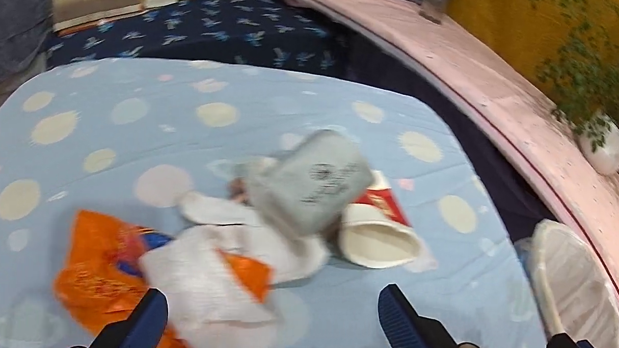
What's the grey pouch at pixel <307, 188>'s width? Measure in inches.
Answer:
I'd estimate 2.3 in.
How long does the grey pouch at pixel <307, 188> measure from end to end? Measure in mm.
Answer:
About 87 mm.
